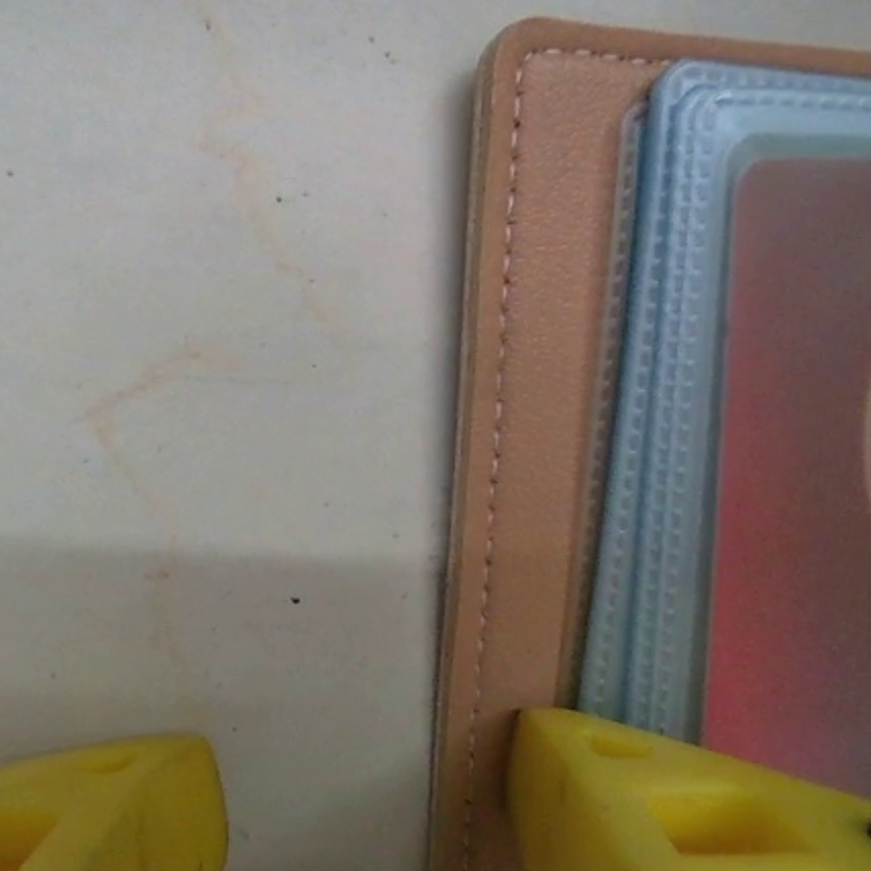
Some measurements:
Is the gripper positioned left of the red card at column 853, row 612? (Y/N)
Y
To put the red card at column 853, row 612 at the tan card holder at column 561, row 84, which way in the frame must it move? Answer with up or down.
up
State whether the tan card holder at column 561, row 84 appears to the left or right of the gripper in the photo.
right
